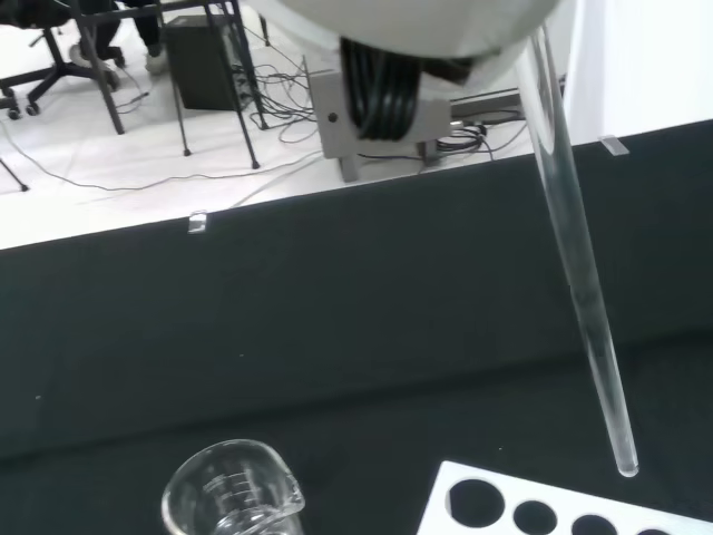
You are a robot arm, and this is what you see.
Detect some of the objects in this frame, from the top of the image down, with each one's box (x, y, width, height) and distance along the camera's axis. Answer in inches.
black computer tower: [164, 14, 88, 96], 117.2 in
glass beaker: [162, 439, 142, 96], 16.3 in

